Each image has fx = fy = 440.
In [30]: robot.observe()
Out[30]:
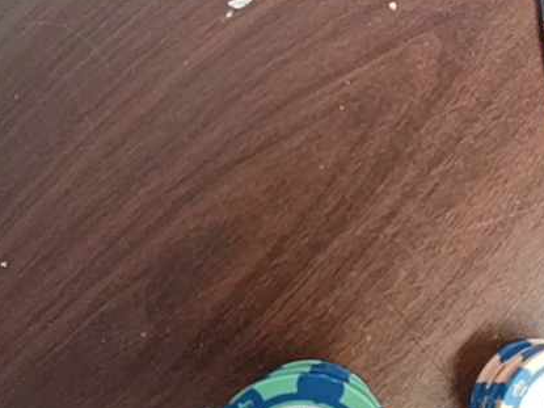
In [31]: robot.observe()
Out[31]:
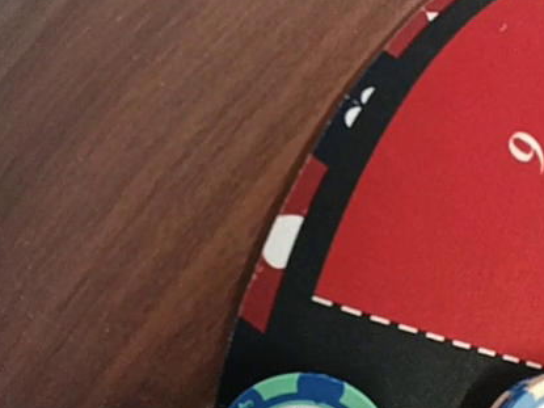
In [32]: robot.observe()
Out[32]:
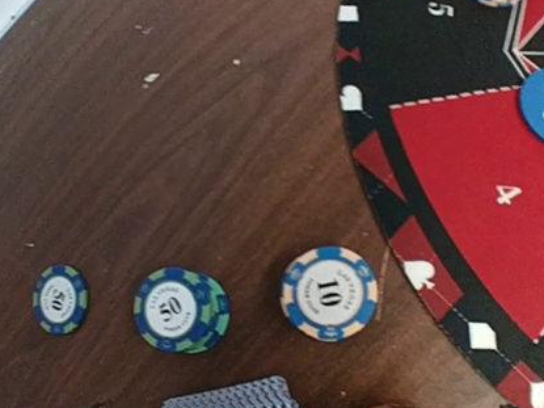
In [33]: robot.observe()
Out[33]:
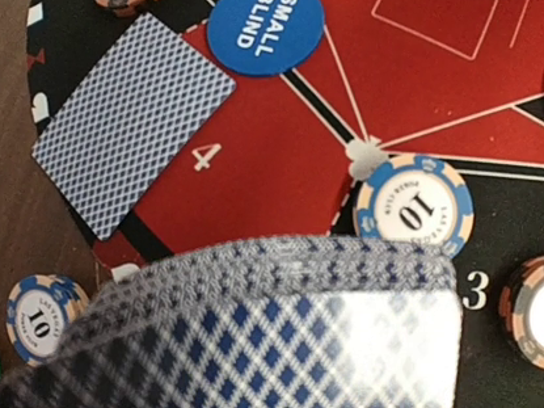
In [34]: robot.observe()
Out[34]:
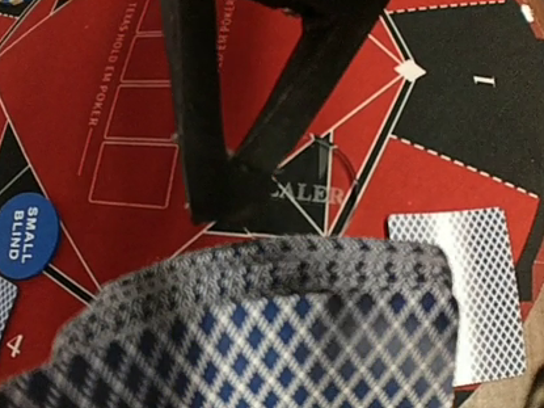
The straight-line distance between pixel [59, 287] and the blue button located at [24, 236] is 3.6 cm.
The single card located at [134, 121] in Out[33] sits 17.9 cm from the camera.
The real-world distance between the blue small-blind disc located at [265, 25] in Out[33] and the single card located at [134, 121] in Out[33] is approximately 6.7 cm.
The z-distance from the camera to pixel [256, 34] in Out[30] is 14.6 cm.
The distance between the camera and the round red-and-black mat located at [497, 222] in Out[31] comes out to 10.9 cm.
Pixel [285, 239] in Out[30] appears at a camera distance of 13.0 cm.
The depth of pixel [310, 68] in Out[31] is 12.6 cm.
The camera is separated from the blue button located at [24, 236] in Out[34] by 21.6 cm.
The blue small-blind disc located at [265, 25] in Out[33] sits 16.9 cm from the camera.
